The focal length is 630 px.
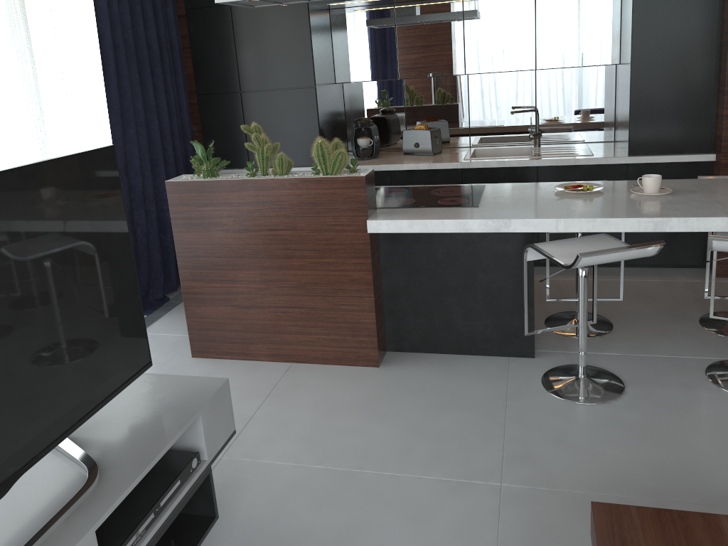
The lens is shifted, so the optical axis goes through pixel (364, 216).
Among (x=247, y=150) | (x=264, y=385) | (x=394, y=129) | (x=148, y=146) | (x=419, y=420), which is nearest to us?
(x=419, y=420)

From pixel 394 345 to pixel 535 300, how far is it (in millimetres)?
1042

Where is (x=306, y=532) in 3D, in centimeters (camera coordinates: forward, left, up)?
(204, 19, -103)

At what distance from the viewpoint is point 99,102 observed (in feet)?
12.2

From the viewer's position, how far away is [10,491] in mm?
1554

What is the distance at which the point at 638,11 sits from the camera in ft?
12.4

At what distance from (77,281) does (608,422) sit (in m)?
2.04

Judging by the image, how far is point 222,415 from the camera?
2004mm

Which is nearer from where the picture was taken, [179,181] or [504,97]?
[179,181]

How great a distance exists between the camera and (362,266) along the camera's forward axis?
2.99 metres

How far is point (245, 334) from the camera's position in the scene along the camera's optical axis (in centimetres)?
325

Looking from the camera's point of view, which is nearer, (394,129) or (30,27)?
(30,27)

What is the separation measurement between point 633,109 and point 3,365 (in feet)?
12.1

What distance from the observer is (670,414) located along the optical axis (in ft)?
8.32

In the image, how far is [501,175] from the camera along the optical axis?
13.9ft

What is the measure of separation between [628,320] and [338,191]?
69.6 inches

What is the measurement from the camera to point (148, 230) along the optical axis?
4.17 meters

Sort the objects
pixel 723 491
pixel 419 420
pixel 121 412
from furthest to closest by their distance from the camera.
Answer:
pixel 419 420
pixel 723 491
pixel 121 412

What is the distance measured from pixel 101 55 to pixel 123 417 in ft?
8.32

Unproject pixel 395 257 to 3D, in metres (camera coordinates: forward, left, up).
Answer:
(3.12, -0.16, -0.20)

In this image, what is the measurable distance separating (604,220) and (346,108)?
9.31ft

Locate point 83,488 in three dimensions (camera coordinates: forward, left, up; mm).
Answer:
(1523, 680, -658)

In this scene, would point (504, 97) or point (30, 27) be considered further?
point (504, 97)
